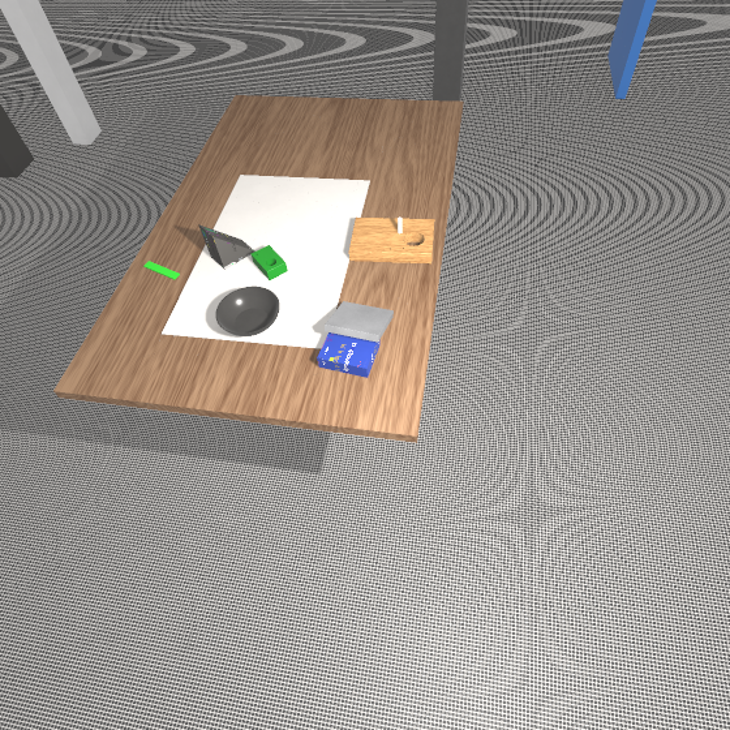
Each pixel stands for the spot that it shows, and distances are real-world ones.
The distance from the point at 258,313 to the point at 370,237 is 12.2 inches.
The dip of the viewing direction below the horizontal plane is 53°.
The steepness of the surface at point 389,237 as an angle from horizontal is 0°.
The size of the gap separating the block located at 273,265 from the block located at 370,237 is 5.6 inches.
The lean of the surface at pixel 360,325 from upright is 71°.
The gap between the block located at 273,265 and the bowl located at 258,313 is 2.3 inches.
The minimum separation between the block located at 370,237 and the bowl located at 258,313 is 7.9 inches.
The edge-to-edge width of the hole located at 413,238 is 1.9 inches.
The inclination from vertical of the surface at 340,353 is 90°.
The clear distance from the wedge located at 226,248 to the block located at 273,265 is 1.1 inches.
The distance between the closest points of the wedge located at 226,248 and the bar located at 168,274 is 3.2 inches.
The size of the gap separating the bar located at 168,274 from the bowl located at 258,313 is 7.1 inches.
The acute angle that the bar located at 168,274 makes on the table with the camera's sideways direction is 30°.
